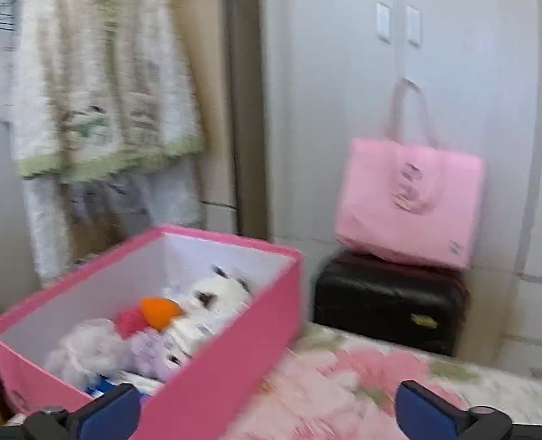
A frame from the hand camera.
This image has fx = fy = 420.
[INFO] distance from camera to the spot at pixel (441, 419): 92 millimeters
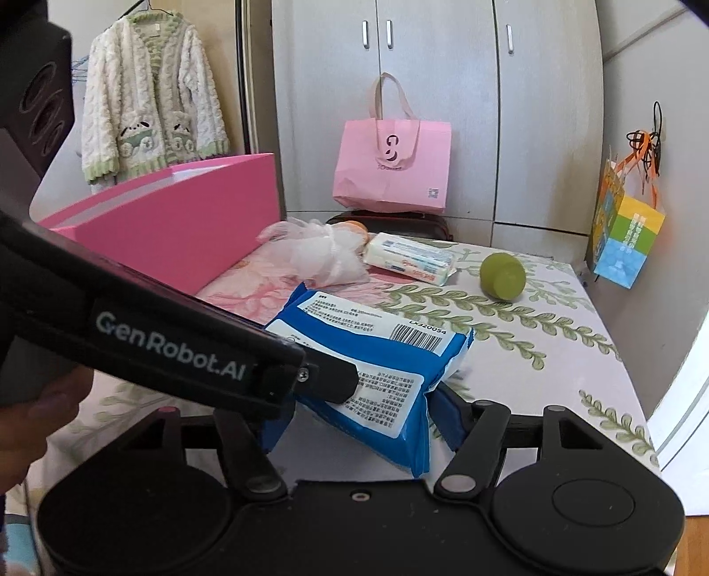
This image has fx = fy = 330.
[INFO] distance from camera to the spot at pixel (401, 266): 295 millimeters
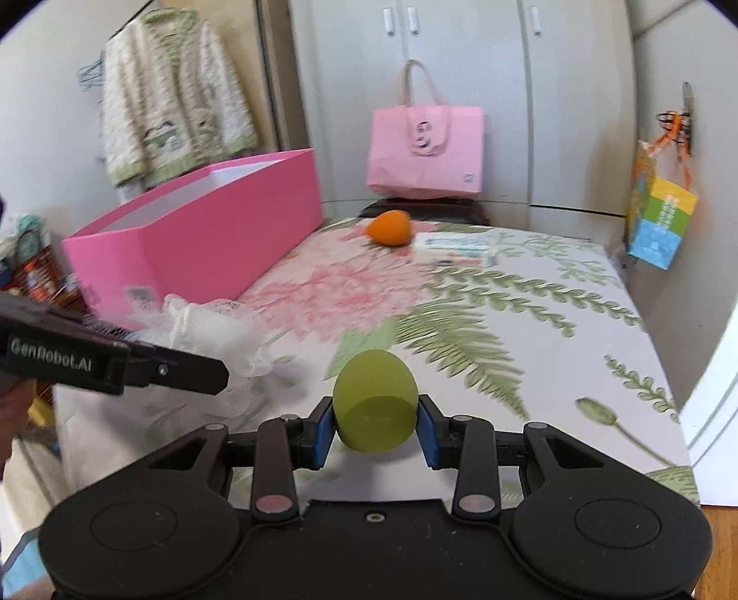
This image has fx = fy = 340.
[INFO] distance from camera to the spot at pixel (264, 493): 60 millimeters
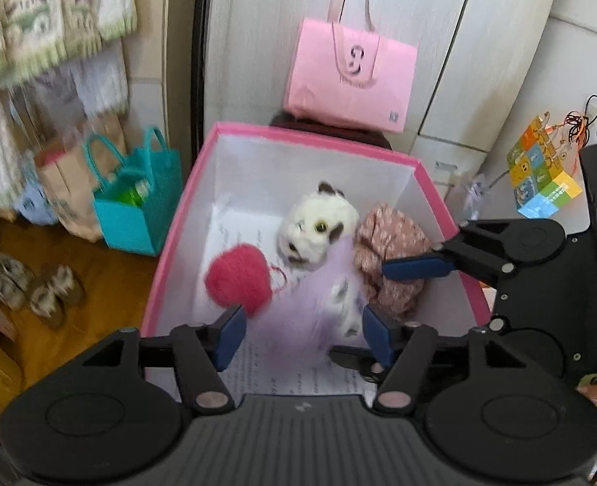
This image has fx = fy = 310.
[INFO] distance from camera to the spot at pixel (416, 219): 283 millimeters
